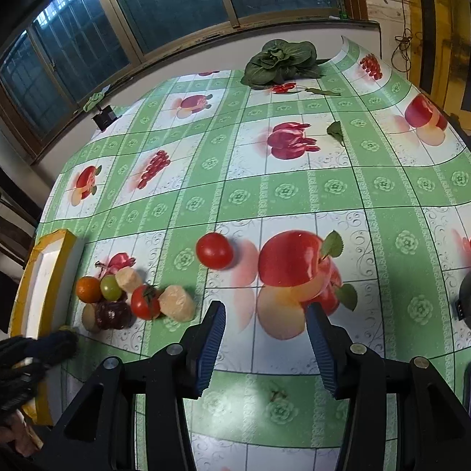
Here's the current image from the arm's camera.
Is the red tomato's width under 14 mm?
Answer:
No
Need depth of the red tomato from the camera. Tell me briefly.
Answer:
Around 173 mm.
